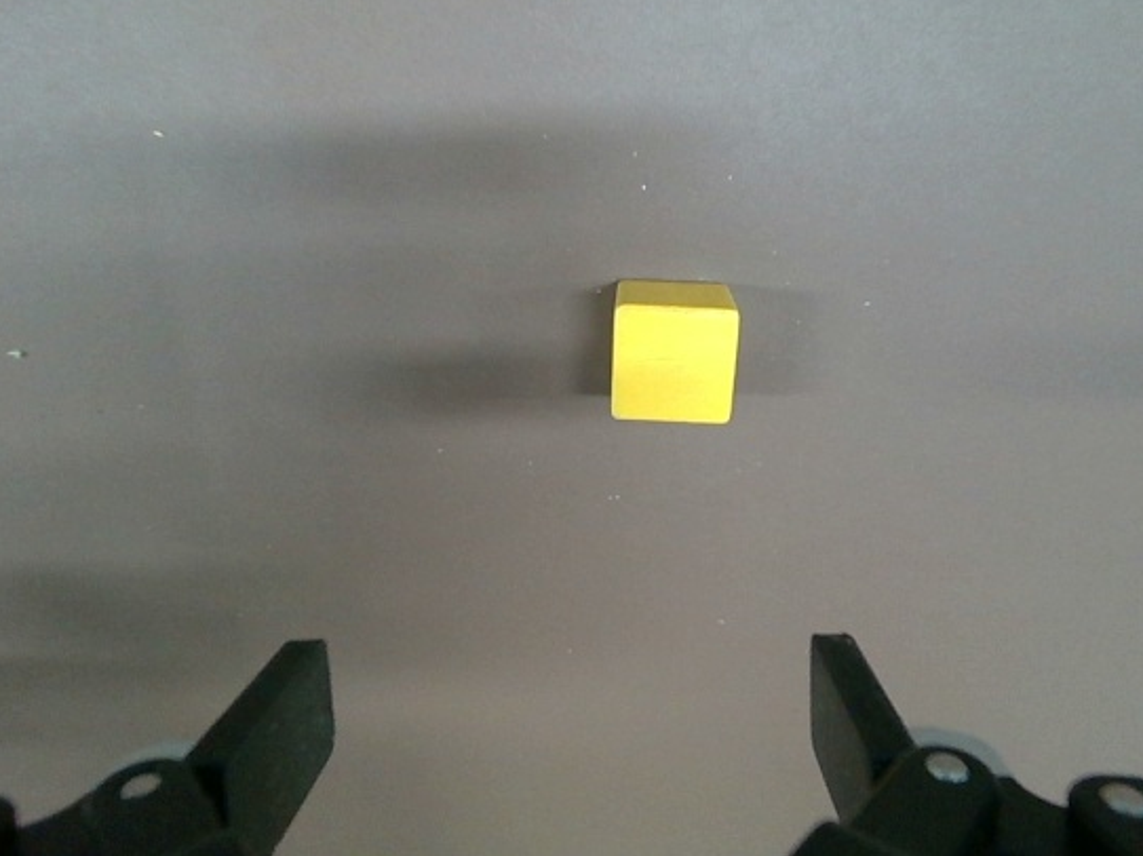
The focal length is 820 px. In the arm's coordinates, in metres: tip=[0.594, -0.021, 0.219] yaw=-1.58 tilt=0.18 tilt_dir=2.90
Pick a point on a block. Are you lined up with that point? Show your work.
Block: at (675, 353)
Where the gripper would land: (612, 373)
Error right in the picture ≈ 0.026 m
Error up in the picture ≈ 0.008 m
Picture right, in the arm's axes = (cos(yaw), sin(yaw)) = (cos(-1.58), sin(-1.58)) = (-0.009, -1.000)
Picture up, in the arm's axes = (-sin(yaw), cos(yaw)) = (1.000, -0.009)
Move = error right × picture right + error up × picture up = 0.026 × (-0.009, -1.000) + 0.008 × (1.000, -0.009) = (0.008, -0.026) m
Target = tip + move = (0.594, -0.021) + (0.008, -0.026) = (0.602, -0.047) m
Distance to move = √(0.008² + (-0.026)²) = 0.027 m
Lined up (within 0.02 m)? 0.027 ≥ 0.02, so no
